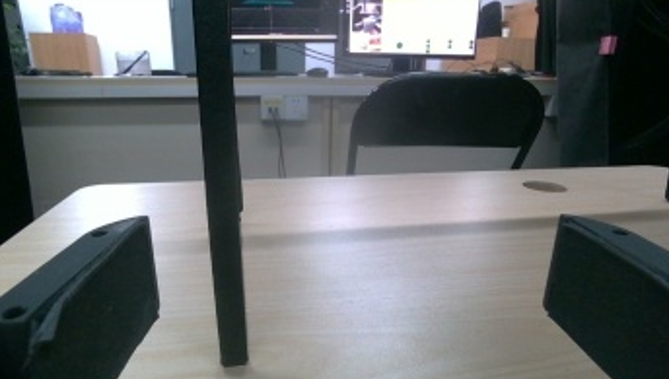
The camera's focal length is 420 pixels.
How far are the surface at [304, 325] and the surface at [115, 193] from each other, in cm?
Taking depth into account, the surface at [304, 325] and the surface at [115, 193] are 33.6 centimeters apart.

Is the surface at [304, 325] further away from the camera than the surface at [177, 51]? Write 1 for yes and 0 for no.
0

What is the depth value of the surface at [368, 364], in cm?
Looking through the camera, the surface at [368, 364] is about 20.2 centimeters away.

